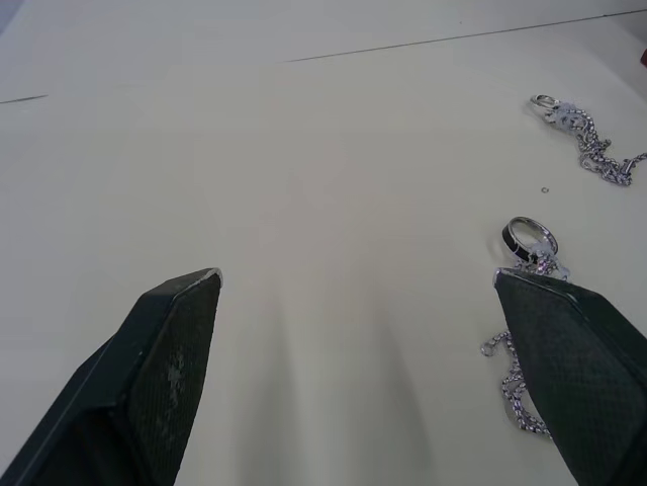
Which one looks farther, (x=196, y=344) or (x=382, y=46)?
(x=382, y=46)

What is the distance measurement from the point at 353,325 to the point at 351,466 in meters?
0.048

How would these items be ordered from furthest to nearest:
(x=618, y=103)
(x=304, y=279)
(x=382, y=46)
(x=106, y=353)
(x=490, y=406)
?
(x=382, y=46) > (x=618, y=103) > (x=304, y=279) > (x=490, y=406) > (x=106, y=353)

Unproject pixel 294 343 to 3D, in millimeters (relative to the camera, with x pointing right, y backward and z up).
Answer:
(-11, -150, -38)

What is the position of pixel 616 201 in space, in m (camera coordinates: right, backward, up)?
(0.134, -0.180, 0.019)

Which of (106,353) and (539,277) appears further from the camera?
(539,277)

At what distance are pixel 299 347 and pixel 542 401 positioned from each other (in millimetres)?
88

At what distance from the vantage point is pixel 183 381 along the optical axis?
0.244 ft

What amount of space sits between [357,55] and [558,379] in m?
0.254

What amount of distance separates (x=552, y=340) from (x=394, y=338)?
0.077m

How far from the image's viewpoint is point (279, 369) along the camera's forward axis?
145mm

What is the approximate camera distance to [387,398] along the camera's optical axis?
0.448 ft

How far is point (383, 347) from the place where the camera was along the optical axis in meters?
0.147

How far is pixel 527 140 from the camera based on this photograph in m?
0.209

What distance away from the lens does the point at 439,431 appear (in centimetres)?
12.8

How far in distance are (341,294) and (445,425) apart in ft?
0.197

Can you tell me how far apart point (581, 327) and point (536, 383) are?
20 mm

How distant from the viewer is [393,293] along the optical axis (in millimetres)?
160

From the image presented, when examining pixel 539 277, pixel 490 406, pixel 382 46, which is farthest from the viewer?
pixel 382 46

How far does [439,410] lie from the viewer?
0.434 ft

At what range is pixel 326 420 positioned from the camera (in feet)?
0.438

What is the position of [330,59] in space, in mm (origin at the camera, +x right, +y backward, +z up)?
(5, -274, 127)

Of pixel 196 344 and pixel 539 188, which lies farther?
pixel 539 188
